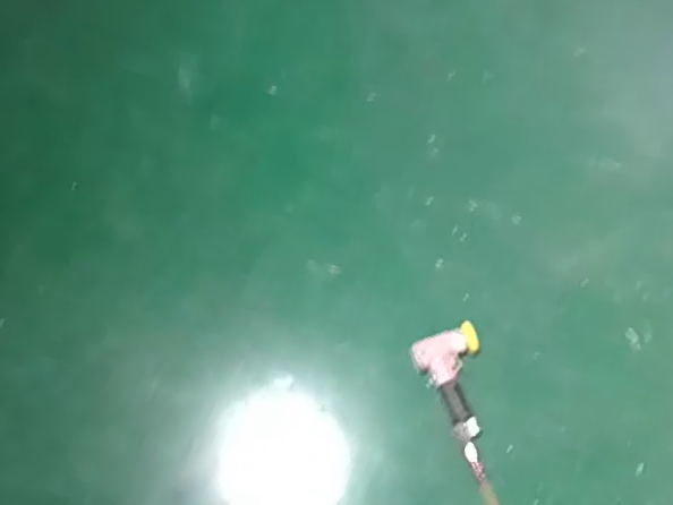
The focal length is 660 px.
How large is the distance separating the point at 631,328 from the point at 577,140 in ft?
1.238

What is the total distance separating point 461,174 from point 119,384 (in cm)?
68.2

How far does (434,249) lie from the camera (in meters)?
1.129

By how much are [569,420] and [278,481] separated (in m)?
0.453

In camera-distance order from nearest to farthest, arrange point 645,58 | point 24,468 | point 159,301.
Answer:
point 24,468 → point 159,301 → point 645,58

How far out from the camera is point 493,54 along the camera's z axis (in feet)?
4.275

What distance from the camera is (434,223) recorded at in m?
1.144

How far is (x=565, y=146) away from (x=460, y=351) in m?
0.475

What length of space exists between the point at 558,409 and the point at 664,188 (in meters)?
0.465

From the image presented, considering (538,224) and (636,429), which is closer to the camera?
(636,429)

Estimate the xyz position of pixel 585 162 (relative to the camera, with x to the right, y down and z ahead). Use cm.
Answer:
(45.7, -16.5, 122.1)

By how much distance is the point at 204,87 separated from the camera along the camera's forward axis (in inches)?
49.80

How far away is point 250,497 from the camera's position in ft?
3.292

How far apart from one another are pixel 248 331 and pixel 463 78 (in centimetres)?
64.0

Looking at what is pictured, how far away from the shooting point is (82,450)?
97.6 cm

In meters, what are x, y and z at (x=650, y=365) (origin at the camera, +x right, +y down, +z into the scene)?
(0.489, 0.175, 1.034)

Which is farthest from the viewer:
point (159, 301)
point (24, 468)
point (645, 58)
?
point (645, 58)

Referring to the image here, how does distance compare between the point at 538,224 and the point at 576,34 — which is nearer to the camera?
the point at 538,224

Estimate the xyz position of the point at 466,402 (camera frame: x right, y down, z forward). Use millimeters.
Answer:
(198, 229, 1015)

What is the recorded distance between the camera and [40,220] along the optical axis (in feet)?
4.425

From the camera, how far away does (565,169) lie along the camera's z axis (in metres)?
1.223

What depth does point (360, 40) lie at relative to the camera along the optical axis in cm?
128.9
